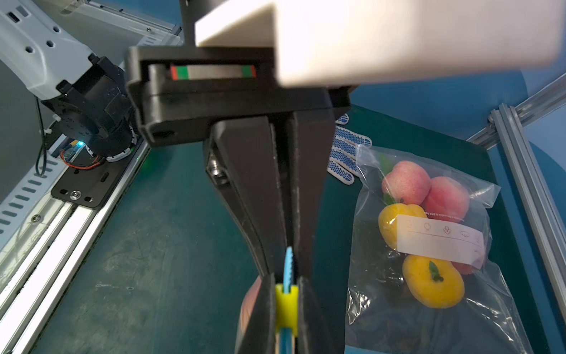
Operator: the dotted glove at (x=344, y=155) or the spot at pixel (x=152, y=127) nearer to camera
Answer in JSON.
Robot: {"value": "spot at pixel (x=152, y=127)"}
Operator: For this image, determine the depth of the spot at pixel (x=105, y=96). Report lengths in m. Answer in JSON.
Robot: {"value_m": 0.279}
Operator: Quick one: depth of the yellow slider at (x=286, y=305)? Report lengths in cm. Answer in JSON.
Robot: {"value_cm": 8.6}
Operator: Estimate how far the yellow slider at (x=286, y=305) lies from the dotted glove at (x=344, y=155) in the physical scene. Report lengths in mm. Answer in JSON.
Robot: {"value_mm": 452}
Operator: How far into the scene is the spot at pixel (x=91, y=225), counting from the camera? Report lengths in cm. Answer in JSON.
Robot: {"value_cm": 34.8}
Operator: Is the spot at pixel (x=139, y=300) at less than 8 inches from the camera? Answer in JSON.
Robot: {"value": false}
